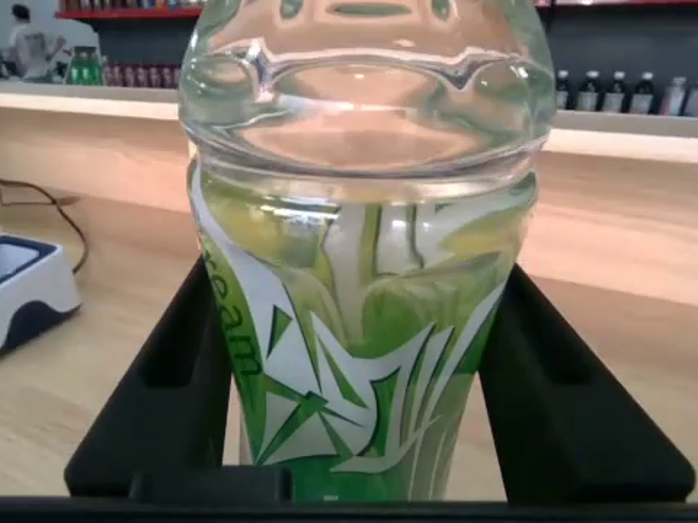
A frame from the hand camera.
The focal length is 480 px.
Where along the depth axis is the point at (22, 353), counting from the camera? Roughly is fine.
35cm, roughly.
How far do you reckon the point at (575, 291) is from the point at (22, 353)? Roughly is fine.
Roughly 49cm.
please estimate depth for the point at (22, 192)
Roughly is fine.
I'd estimate 75cm.
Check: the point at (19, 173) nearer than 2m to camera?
Yes.
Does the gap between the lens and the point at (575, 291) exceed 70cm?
No.
